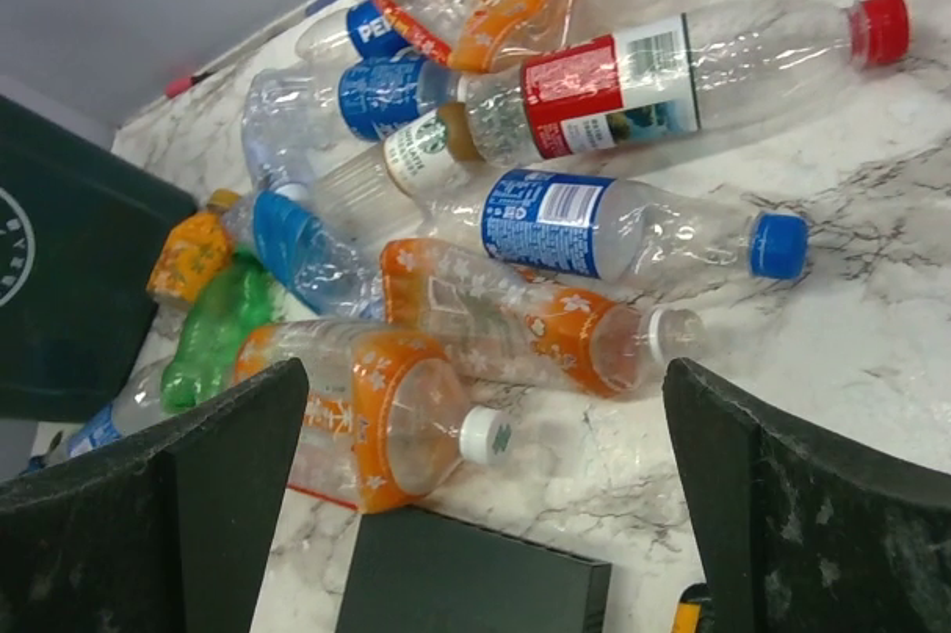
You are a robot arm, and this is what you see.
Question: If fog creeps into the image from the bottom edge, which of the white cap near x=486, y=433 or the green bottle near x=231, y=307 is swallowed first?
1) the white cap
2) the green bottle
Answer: 1)

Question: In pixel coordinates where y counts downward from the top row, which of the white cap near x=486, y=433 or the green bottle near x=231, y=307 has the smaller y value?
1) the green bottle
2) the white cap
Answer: 1)

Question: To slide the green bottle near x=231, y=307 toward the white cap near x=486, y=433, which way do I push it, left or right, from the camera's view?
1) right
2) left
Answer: 1)

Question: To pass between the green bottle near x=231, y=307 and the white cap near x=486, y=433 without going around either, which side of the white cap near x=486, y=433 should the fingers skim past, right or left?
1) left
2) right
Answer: 1)

